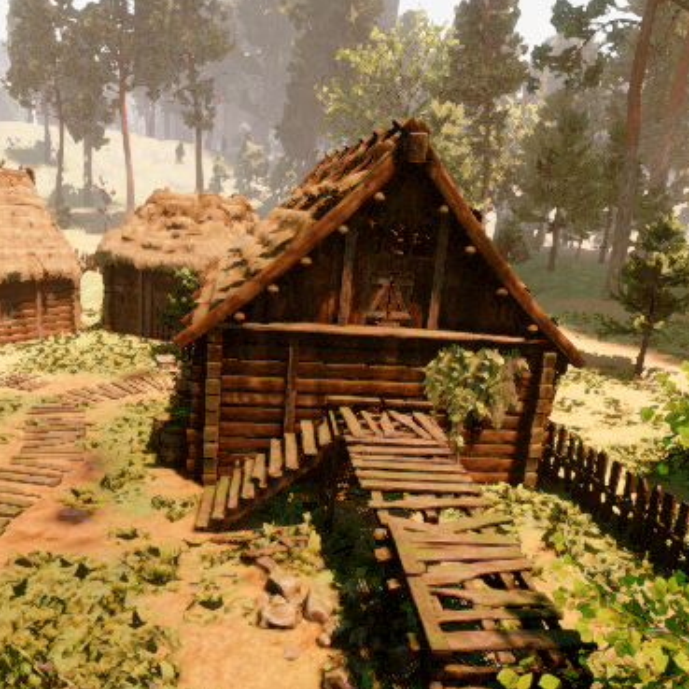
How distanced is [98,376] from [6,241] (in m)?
11.3

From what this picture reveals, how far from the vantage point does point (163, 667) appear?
7138 mm

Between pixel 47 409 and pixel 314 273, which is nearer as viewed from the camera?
pixel 314 273

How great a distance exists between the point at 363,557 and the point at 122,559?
162 inches

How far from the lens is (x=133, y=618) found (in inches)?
332

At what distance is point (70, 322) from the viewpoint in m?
29.9

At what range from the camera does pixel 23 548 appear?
10056 millimetres

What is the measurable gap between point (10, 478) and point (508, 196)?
182ft

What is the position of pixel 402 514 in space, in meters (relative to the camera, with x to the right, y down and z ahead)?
(1.21, 3.66, 12.68)

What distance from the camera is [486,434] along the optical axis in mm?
14500

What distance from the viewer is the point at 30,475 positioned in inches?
507

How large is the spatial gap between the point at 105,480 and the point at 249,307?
4.99 metres

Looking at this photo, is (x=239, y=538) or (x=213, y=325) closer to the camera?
(x=239, y=538)

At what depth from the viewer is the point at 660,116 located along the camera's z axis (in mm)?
68595

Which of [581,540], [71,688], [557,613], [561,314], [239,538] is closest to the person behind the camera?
[557,613]

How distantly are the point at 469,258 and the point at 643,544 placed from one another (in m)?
6.81

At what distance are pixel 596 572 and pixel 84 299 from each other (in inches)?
1427

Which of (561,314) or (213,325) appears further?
(561,314)

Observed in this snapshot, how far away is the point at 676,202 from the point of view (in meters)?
73.2

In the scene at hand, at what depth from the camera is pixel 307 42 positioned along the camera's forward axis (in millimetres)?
81670

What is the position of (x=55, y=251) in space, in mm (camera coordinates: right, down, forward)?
(-14153, -4487, 28656)

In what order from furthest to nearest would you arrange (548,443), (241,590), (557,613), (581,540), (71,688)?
(548,443), (581,540), (241,590), (71,688), (557,613)

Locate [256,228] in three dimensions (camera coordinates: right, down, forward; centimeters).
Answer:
(-321, -411, 2160)
